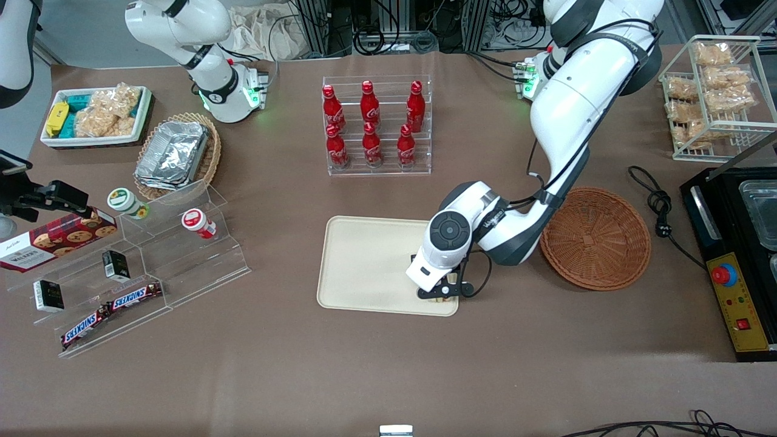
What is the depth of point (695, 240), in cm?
107.5
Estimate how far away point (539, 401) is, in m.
0.948
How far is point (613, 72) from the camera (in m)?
0.621
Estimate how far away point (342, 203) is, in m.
1.169
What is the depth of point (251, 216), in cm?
116.5
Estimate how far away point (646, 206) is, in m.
1.116
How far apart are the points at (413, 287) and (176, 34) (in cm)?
87.0
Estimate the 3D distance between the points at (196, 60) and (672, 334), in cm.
142.7
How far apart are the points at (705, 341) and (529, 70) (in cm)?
89.5
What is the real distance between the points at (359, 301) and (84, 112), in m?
1.057
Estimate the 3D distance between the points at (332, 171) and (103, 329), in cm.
74.9
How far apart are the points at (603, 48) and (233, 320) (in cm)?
101.8
